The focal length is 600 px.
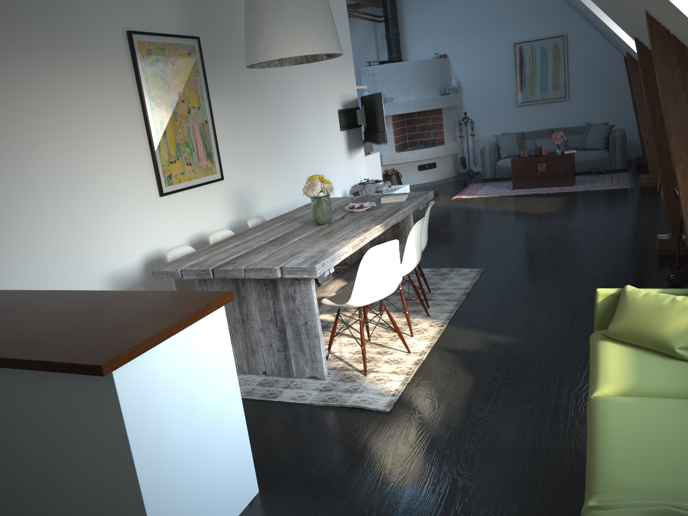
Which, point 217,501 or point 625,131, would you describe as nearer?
point 217,501

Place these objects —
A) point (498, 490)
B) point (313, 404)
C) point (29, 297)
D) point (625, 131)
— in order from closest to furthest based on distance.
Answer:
point (498, 490)
point (29, 297)
point (313, 404)
point (625, 131)

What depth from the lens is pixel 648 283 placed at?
14.9ft

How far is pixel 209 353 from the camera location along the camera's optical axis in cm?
233

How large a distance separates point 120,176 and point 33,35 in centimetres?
101

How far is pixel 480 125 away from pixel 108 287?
9564 mm

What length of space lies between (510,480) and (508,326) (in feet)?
5.69

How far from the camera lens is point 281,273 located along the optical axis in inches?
131

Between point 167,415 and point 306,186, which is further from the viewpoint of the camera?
point 306,186

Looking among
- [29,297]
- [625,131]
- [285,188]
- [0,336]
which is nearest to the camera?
[0,336]

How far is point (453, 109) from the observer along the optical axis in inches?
475

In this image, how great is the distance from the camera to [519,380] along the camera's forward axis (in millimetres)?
3312

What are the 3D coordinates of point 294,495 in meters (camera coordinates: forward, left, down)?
(2.57, 0.21, 1.02)

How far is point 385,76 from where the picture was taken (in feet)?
36.8

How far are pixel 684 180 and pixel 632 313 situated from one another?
1027 millimetres

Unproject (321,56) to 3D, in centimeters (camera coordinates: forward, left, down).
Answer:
(447, 17, -151)

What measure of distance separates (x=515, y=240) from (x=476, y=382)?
333 cm

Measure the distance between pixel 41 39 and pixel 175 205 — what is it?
4.85ft

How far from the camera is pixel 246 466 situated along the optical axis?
2545mm

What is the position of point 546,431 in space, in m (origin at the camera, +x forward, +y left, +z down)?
(2.79, -0.95, 0.81)

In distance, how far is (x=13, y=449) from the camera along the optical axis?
87.4 inches

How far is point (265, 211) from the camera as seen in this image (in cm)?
582

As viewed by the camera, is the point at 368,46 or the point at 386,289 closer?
the point at 386,289
